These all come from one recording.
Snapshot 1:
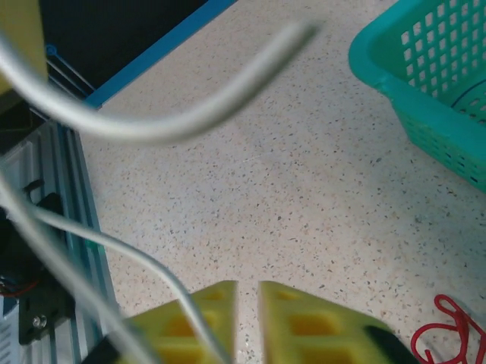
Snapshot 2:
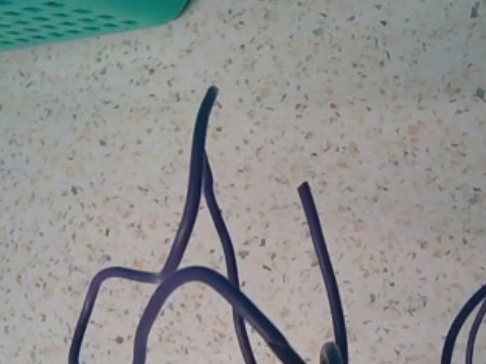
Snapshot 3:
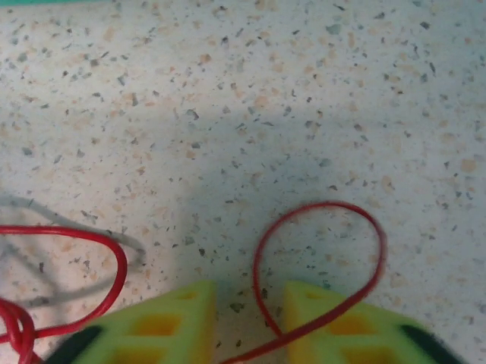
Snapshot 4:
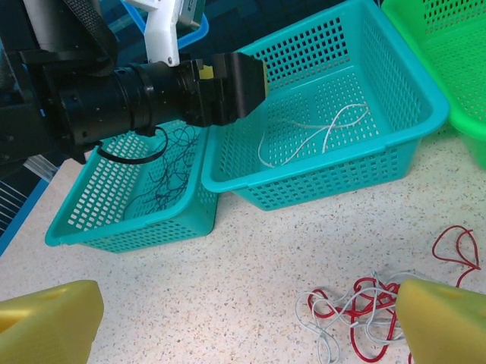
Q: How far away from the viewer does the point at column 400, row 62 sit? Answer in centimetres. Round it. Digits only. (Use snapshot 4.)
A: 34
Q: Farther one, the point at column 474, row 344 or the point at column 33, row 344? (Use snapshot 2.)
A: point at column 33, row 344
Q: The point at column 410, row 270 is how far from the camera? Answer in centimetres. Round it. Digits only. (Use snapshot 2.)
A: 21
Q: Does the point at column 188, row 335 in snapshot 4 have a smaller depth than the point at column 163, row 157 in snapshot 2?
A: Nope.
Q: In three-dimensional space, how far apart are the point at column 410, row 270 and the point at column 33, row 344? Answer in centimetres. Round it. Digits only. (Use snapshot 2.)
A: 18
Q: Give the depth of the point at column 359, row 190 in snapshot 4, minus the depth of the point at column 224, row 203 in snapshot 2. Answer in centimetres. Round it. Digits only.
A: 12
